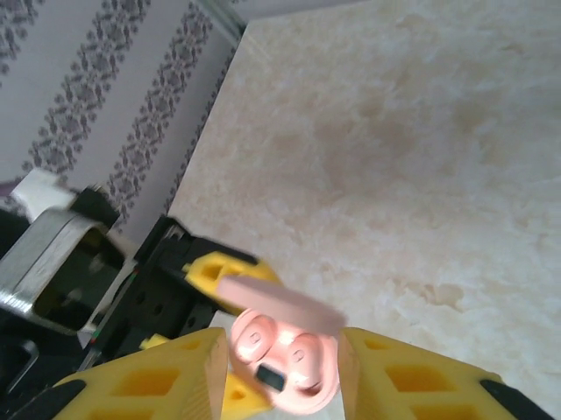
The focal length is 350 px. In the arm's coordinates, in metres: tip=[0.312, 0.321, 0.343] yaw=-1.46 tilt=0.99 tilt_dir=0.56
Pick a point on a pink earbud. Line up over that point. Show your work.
Pink earbud: at (304, 350)
Spot straight below the gripper: (459, 352)
Offset right in the picture ≈ -0.025 m
Offset up in the picture ≈ -0.001 m
Picture right, in the arm's axes = (cos(yaw), sin(yaw)) = (cos(-1.46), sin(-1.46)) = (0.111, -0.994)
Picture up, in the arm's axes = (-sin(yaw), cos(yaw)) = (0.994, 0.111)
Move = offset right × picture right + offset up × picture up = -0.025 × (0.111, -0.994) + (-0.001) × (0.994, 0.111) = (-0.004, 0.025) m
Goal = tip + move = (0.312, 0.321) + (-0.004, 0.025) = (0.308, 0.346) m
Length of the move = √((-0.004)² + 0.025²) = 0.025 m
Already lined up (within 0.02 m)? 0.025 ≥ 0.02, so no
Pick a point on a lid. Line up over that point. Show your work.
Lid: at (283, 304)
Spot straight below the gripper: (459, 352)
Offset right in the picture ≈ -0.018 m
Offset up in the picture ≈ 0.015 m
Picture right, in the arm's axes = (cos(yaw), sin(yaw)) = (cos(-1.46), sin(-1.46)) = (0.111, -0.994)
Picture up, in the arm's axes = (-sin(yaw), cos(yaw)) = (0.994, 0.111)
Move = offset right × picture right + offset up × picture up = -0.018 × (0.111, -0.994) + 0.015 × (0.994, 0.111) = (0.013, 0.020) m
Goal = tip + move = (0.312, 0.321) + (0.013, 0.020) = (0.325, 0.341) m
Length of the move = √(0.013² + 0.020²) = 0.024 m
Already lined up (within 0.02 m)? 0.024 ≥ 0.02, so no
